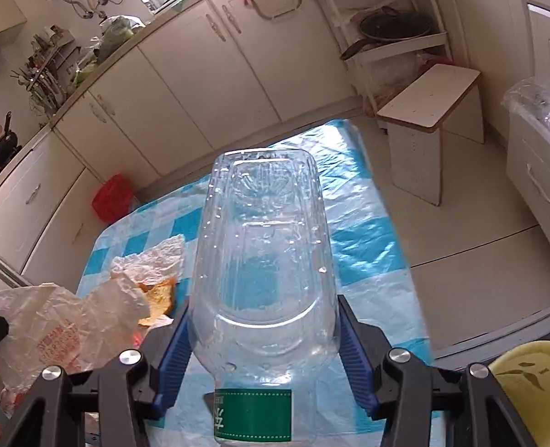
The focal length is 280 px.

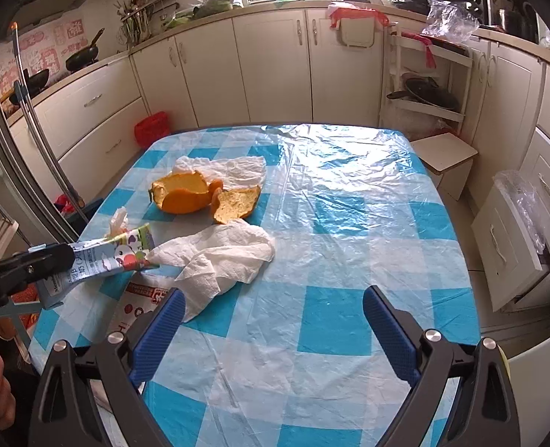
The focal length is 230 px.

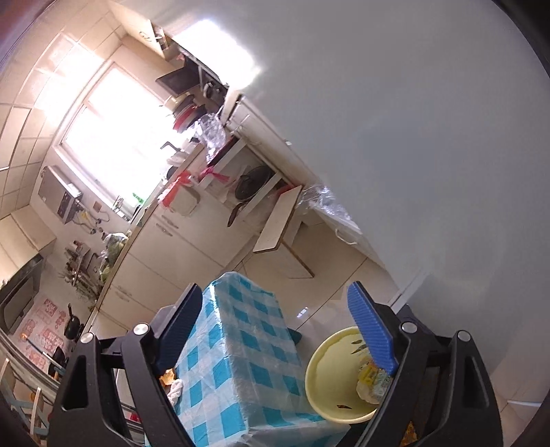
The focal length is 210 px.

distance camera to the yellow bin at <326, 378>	40.0 cm
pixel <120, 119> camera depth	138.8 cm
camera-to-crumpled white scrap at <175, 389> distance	37.7 cm
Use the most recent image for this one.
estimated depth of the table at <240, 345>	42.3 cm
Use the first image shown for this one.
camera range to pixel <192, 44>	94.6 cm
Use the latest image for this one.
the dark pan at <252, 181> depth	120.6 cm
